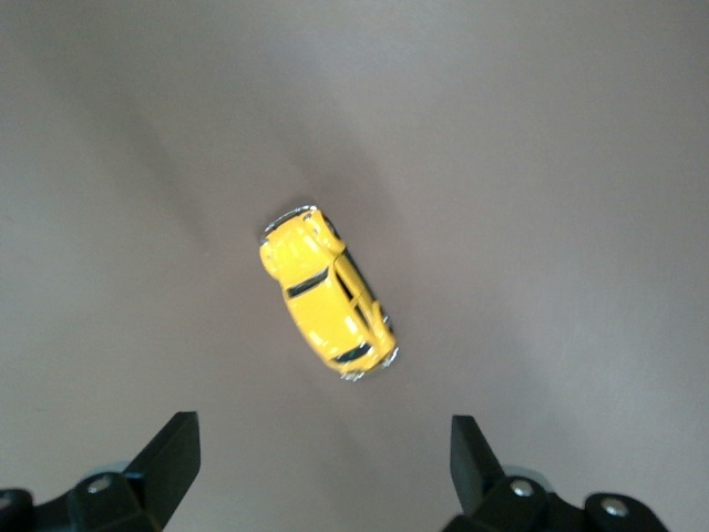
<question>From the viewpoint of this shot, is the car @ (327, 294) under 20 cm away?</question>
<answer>No</answer>
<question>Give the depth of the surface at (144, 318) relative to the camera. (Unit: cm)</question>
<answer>29.8 cm</answer>
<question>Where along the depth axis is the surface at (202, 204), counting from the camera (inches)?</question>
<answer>10.7 in</answer>
